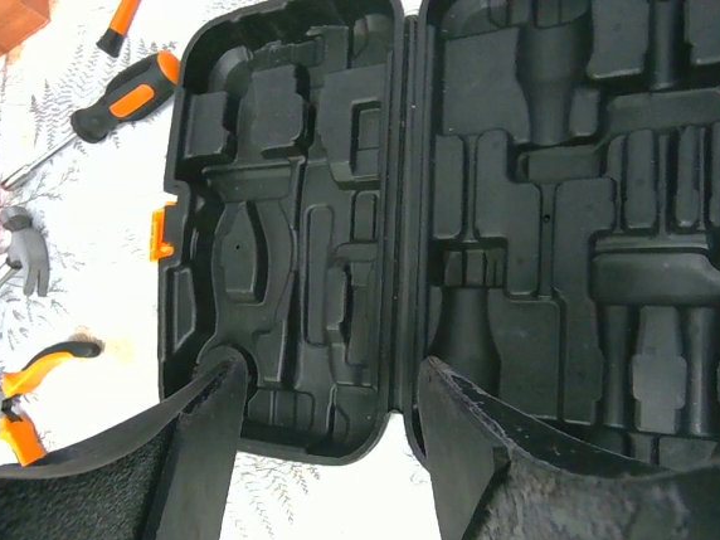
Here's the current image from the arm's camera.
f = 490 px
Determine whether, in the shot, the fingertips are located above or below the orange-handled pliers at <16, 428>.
above

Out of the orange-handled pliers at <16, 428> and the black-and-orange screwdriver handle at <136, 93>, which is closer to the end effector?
the black-and-orange screwdriver handle

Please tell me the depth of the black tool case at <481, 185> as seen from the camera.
234 millimetres

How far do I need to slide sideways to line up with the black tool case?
71 millimetres to the right

